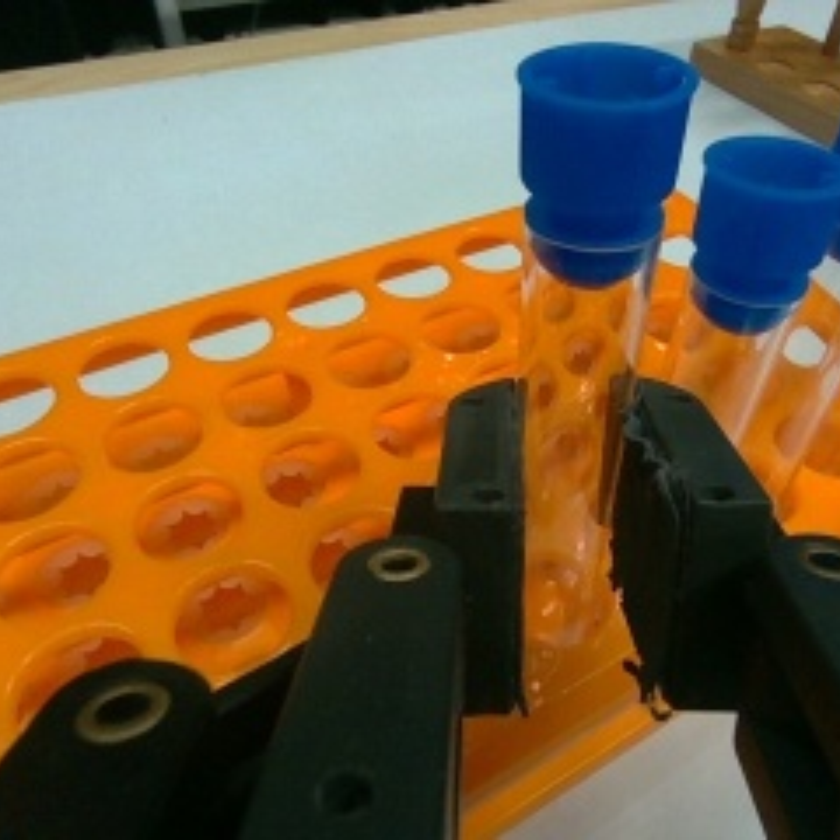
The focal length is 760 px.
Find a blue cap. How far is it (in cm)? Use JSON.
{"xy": [792, 173], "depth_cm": 7.4}
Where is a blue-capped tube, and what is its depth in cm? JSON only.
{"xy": [572, 344], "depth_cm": 7.9}
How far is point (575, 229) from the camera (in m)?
0.07
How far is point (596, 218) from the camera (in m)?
0.07
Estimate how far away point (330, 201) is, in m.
0.30
